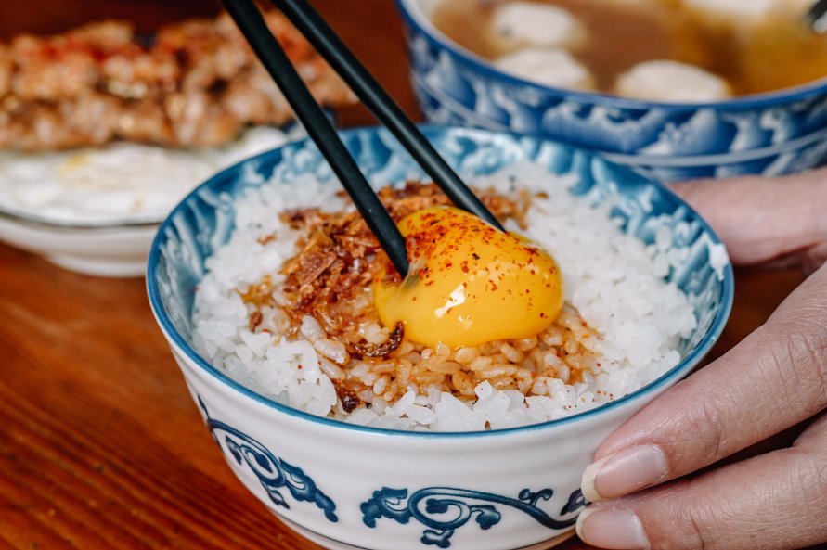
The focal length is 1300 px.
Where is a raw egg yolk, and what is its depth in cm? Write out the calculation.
Location: (468, 283)
Edges: (382, 272), (562, 294)
Apparent size = sqrt((562 - 382)^2 + (294 - 272)^2) = 181 px
Physical size: about 3.8 cm
Depth = focal length * physical size / apparent size = 1300 * 3.8 / 181 = 27.3 cm
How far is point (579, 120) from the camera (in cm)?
34.8
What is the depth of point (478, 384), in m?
0.27
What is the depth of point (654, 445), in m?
0.25
